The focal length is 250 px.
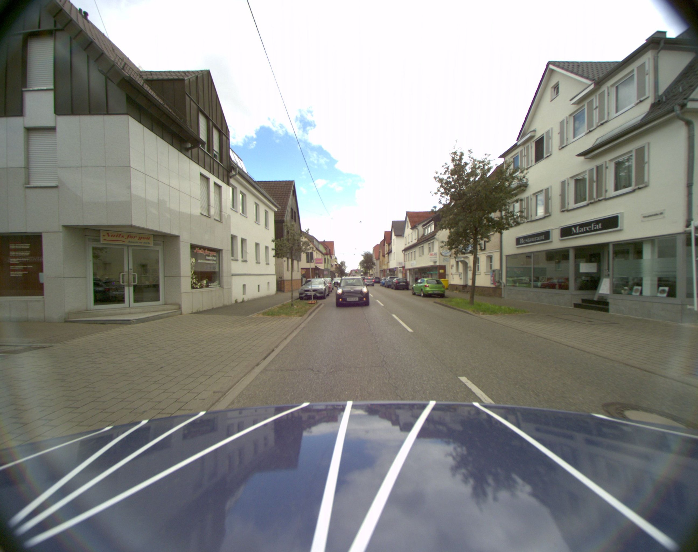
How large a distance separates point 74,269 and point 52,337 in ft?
7.56

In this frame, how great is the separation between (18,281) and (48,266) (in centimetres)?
150

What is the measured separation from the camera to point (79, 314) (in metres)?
7.60

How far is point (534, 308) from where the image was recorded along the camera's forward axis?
451 inches

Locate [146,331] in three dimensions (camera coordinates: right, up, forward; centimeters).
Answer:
(-586, -152, 705)

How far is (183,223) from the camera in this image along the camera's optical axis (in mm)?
9394

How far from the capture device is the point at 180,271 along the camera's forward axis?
919 cm

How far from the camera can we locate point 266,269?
1848cm

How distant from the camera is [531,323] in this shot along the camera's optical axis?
8399 millimetres

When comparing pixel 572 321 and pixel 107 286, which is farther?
pixel 107 286

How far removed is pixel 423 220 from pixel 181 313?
117ft

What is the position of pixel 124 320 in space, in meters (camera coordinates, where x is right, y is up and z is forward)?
(-7.19, -1.33, 7.79)

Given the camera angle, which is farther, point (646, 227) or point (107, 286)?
point (107, 286)

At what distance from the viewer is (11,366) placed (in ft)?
14.6

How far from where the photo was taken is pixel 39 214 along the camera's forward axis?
23.2 ft

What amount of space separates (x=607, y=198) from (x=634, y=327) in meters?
4.79

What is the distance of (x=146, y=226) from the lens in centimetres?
770

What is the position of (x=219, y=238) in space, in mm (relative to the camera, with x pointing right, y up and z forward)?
(-6338, 1927, 11877)

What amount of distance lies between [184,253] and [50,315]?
3.88 metres

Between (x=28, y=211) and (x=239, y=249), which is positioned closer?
(x=28, y=211)

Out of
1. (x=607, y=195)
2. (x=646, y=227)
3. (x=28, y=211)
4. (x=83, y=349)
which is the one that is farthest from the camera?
(x=607, y=195)

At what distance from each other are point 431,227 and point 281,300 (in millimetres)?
21513

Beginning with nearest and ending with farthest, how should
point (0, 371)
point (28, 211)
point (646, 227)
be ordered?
point (0, 371) < point (28, 211) < point (646, 227)
